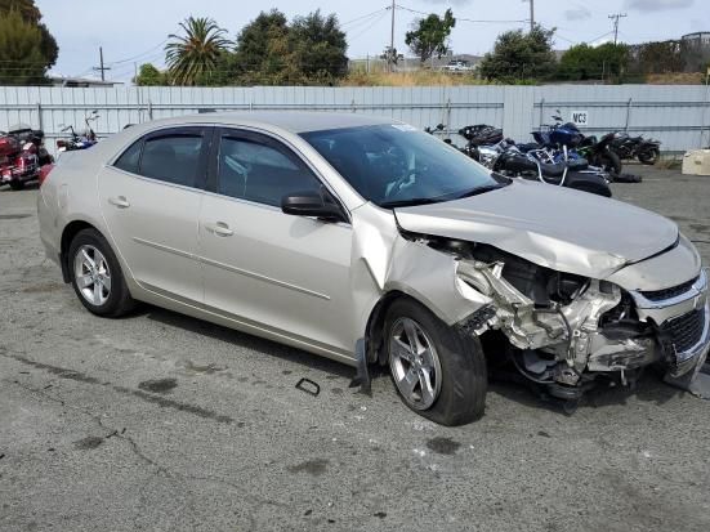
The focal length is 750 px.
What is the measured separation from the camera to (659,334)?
12.5 feet

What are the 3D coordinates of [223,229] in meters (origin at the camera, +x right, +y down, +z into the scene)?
(-0.84, -0.23, 4.77)

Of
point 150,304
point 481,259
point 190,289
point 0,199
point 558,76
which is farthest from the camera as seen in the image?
point 558,76

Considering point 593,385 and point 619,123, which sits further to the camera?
point 619,123

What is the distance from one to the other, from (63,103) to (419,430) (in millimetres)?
17781

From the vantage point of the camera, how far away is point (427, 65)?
63.3 m

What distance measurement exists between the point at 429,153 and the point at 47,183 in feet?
10.7

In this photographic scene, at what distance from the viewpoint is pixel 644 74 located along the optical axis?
134ft

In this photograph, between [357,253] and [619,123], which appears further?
[619,123]

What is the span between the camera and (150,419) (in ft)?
13.8

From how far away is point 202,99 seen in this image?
2005 centimetres

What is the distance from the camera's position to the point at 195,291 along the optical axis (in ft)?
16.7

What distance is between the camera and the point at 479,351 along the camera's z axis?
12.6ft

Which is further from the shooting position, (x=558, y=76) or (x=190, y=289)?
(x=558, y=76)

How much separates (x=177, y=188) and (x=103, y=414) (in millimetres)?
1646

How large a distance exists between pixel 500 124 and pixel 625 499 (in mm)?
18984

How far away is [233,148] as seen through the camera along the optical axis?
4944 mm

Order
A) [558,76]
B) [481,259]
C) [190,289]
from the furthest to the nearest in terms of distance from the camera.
1. [558,76]
2. [190,289]
3. [481,259]

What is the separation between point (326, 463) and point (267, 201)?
5.61ft

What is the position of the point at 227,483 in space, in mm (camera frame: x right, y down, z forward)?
(-597, 1019, 3510)

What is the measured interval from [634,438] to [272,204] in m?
2.44

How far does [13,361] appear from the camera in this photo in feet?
16.9

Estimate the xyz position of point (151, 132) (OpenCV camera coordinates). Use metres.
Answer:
(-1.51, -1.00, 5.53)
